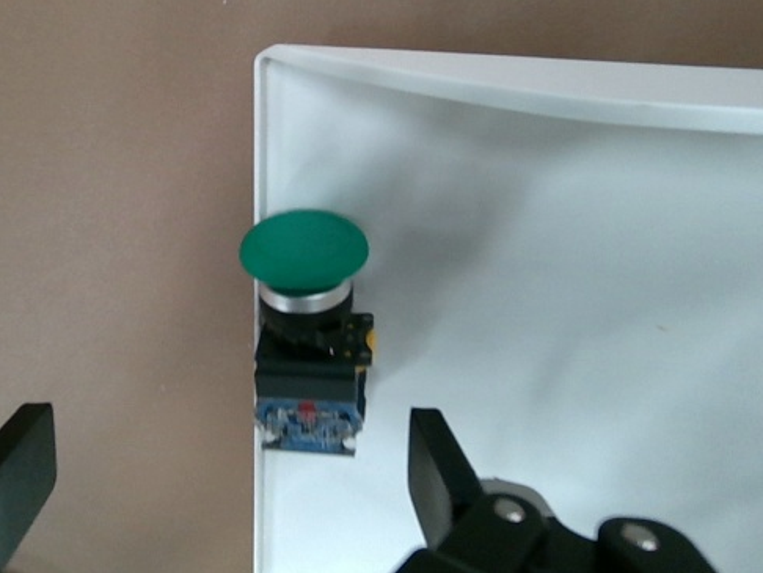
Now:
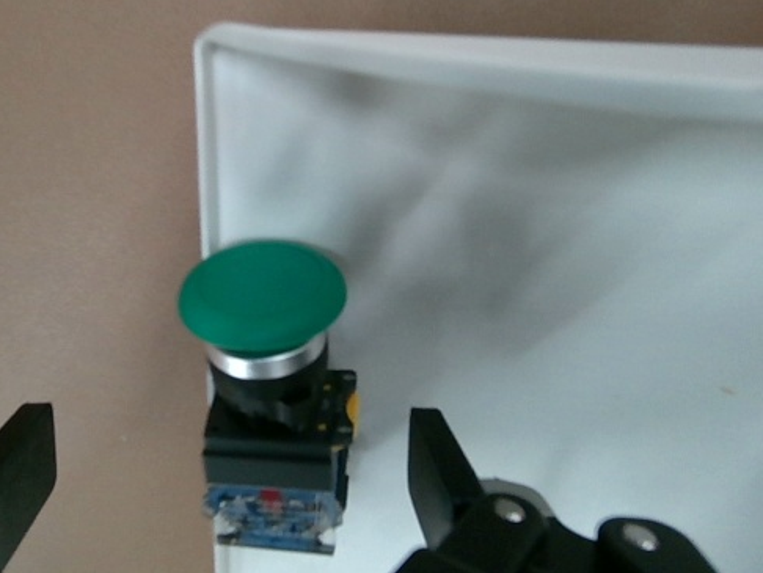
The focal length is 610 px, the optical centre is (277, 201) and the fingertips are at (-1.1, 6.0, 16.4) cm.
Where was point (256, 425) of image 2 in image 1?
[297, 349]
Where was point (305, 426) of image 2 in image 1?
[335, 351]
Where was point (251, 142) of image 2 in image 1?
[296, 132]
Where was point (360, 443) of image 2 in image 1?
[374, 376]
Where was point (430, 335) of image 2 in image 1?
[434, 283]
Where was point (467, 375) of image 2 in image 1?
[462, 317]
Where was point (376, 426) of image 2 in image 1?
[387, 361]
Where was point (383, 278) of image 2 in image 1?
[398, 236]
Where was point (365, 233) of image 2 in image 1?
[382, 204]
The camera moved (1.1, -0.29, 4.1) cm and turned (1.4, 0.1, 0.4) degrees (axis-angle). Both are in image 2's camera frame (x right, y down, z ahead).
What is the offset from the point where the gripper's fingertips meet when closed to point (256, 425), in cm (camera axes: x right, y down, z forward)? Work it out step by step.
In image 1: (297, 349)
Lens distortion: small
Without the rotation = (297, 349) rotated by (-1.4, -0.1, -0.4) degrees = (297, 365)
Disparity in y = 365 - 425 = -60 px
Pixels from centre = 365 - 201 = 164 px
Depth = (focal length × move down - pixels from centre × move ahead) / disparity = (610 × (-0.29) - 164 × 4.1) / (-60) = (-176.9 - 672.4) / (-60) = -849.3 / (-60) = 14.2 cm
Right of the camera = (x - centre x) × depth / focal length = (256 - 277) × 14.2 / 610 = -0.5 cm
Down from the camera = (y - centre y) × depth / focal length = (425 - 201) × 14.2 / 610 = 5.2 cm
From the fingertips = (right, down, depth) - fingertips = (-0.5, 5.2, 14.2) - (-1.1, 6.0, 16.4) = (0.6, -0.8, -2.2) cm
Would closing now pinch that exact spot? yes
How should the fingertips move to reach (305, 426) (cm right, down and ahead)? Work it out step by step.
In image 1: (335, 351)
Lens distortion: small
Without the rotation = (335, 351) rotated by (-1.4, -0.1, -0.4) degrees = (335, 366)
Disparity in y = 366 - 426 = -60 px
Pixels from centre = 366 - 201 = 165 px
Depth = (focal length × move down - pixels from centre × move ahead) / disparity = (610 × (-0.29) - 165 × 4.1) / (-60) = (-176.9 - 676.5) / (-60) = -853.4 / (-60) = 14.2 cm
Right of the camera = (x - centre x) × depth / focal length = (305 - 277) × 14.2 / 610 = 0.7 cm
Down from the camera = (y - centre y) × depth / focal length = (426 - 201) × 14.2 / 610 = 5.2 cm
From the fingertips = (right, down, depth) - fingertips = (0.7, 5.2, 14.2) - (-1.1, 6.0, 16.4) = (1.8, -0.8, -2.2) cm
Would closing now pinch that exact spot? yes
